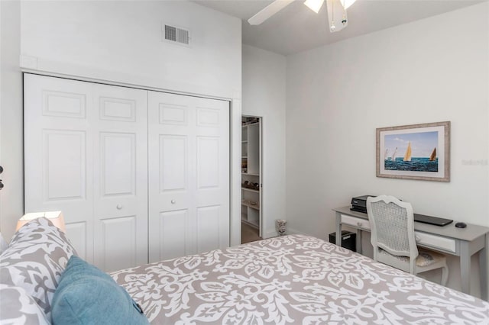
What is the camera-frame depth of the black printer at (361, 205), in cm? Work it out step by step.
Opposite edges: (350, 209), (375, 196)
True size across the view ≈ 33.4 cm
Size in pixels = √((375 - 350)² + (209 - 196)²) = 28 px
Focal length ≈ 250 px
Distance = focal length × true size / size in pixels = 250 × 33.4 / 28 = 298.2 cm
